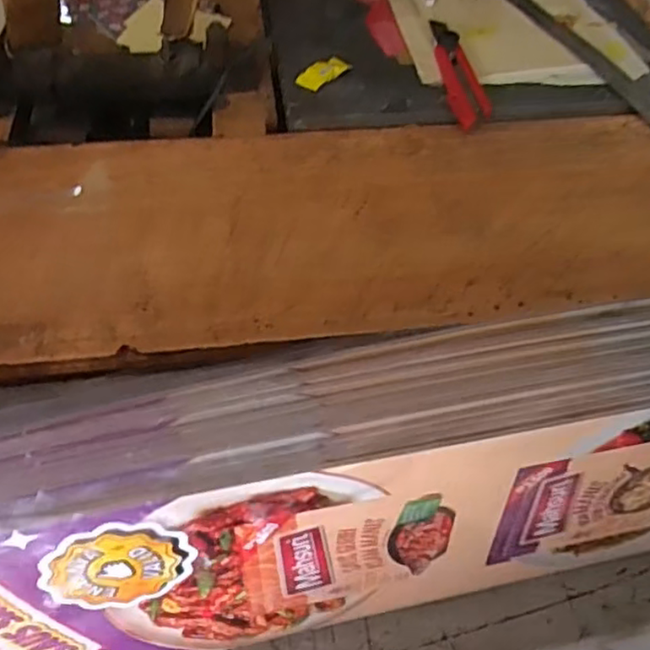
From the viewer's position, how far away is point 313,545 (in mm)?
245

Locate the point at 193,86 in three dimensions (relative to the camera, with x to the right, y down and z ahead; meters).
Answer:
(-0.116, -0.211, 0.552)

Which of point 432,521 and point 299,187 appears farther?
point 299,187

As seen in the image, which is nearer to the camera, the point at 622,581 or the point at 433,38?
the point at 622,581

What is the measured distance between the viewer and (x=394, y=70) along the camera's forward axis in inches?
22.98

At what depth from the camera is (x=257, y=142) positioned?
518 millimetres

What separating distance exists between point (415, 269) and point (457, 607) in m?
0.22

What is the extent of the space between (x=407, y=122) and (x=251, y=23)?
218 millimetres

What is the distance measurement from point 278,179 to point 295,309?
0.13 m

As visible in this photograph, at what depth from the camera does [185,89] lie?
55.2 centimetres

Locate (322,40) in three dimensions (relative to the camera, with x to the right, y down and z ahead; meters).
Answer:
(-0.002, -0.284, 0.623)

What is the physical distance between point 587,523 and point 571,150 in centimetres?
34.4

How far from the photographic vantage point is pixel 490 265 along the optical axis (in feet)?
1.43

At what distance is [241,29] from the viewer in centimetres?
62.3

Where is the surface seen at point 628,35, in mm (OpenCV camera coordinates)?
(311, -296, 638)

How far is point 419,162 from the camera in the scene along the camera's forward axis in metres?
0.51

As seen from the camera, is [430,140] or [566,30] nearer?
[430,140]

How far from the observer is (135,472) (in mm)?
213

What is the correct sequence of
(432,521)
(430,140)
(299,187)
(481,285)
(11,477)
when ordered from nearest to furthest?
(11,477), (432,521), (481,285), (299,187), (430,140)

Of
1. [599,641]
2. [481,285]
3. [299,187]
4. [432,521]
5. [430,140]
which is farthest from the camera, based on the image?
[430,140]

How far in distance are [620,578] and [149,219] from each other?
1.217 feet

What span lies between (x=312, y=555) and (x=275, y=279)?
0.693ft

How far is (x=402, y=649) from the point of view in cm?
29.8
